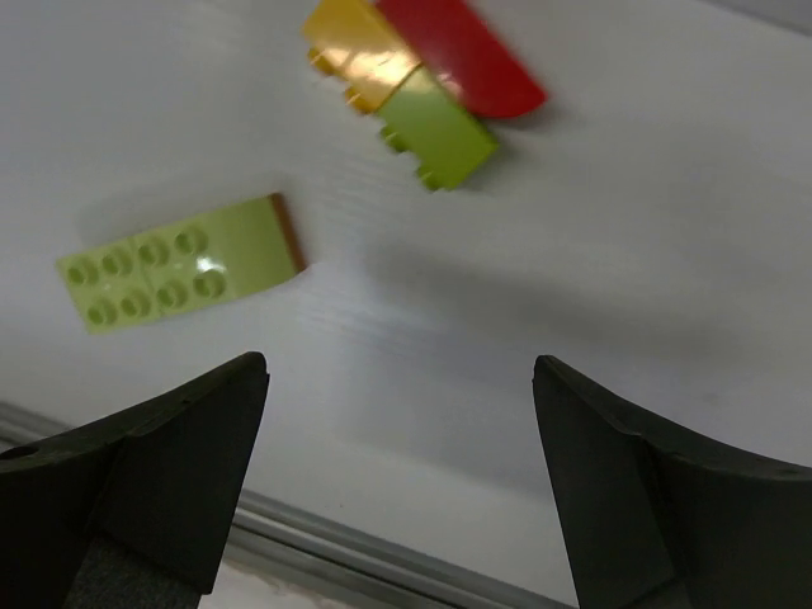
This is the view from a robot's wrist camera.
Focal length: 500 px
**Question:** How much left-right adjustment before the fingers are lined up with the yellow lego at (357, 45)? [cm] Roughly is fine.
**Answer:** 1 to the left

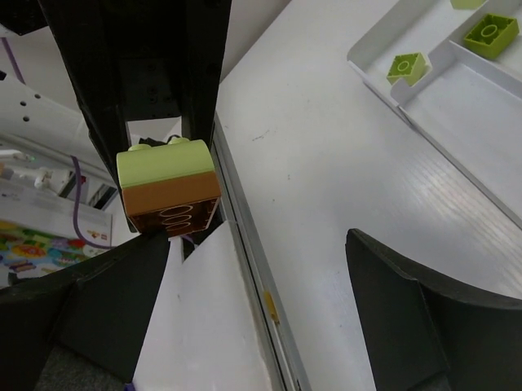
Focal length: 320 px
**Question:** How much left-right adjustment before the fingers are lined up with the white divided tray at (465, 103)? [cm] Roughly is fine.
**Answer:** 21 to the right

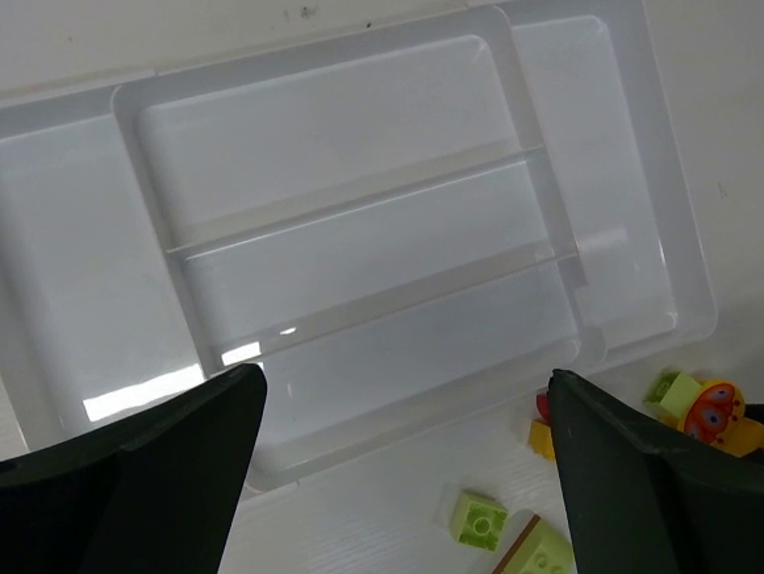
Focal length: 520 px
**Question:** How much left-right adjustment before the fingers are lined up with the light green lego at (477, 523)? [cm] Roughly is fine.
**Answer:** 5 to the right

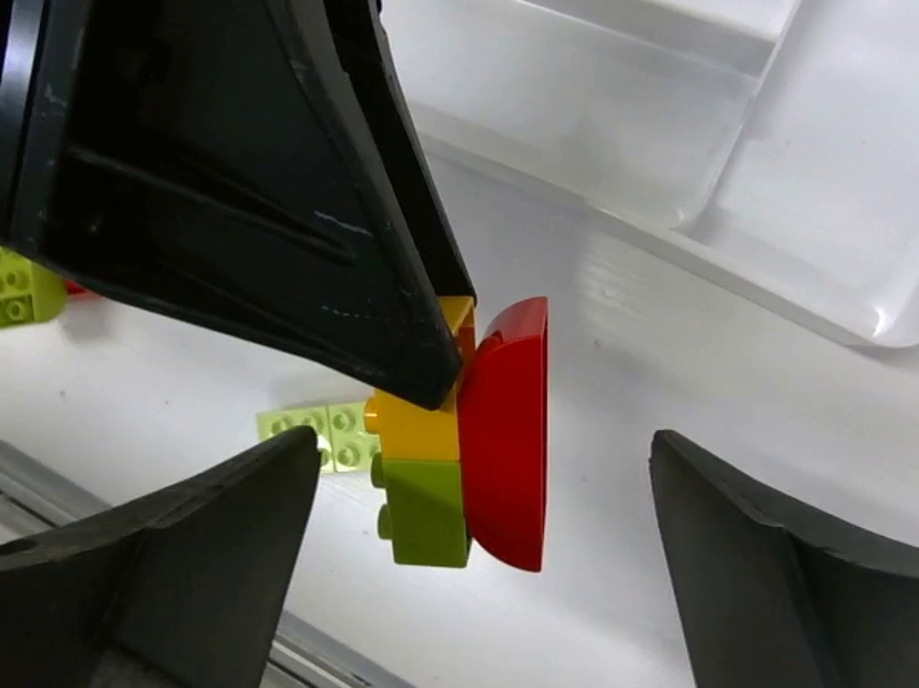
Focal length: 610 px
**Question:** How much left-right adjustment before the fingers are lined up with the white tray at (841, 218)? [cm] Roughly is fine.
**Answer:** 14 to the right

